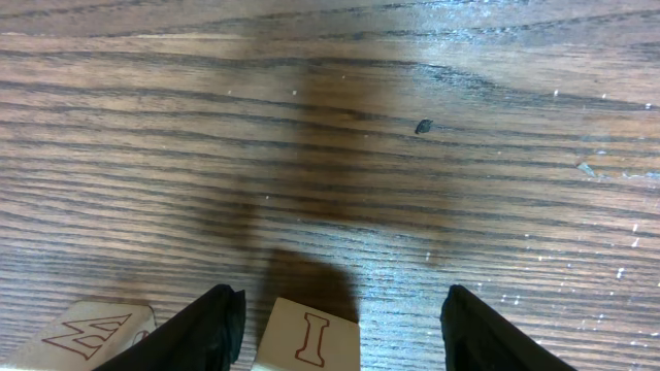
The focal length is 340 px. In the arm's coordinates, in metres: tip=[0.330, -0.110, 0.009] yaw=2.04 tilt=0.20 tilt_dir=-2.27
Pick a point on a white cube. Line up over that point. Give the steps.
White cube: pixel (310, 340)
Spot straight below the gripper: (332, 273)
Offset right in the image ≈ -0.005 m
Offset up in the image ≈ -0.015 m
Image right, in the arm's axes = (cos(yaw), sin(yaw)) = (cos(2.04), sin(2.04)) = (-0.452, 0.892)
Image up, in the arm's axes = (-sin(yaw), cos(yaw)) = (-0.892, -0.452)
Move = offset right * image right + offset up * image up = -0.005 * (-0.452, 0.892) + (-0.015) * (-0.892, -0.452) = (0.016, 0.002) m
Target = tip + move = (0.330, -0.110) + (0.016, 0.002) = (0.346, -0.108) m
Length of the move = sqrt(0.016^2 + 0.002^2) = 0.016 m
Lined up before the move (within 0.02 m)? 0.016 < 0.02, so yes
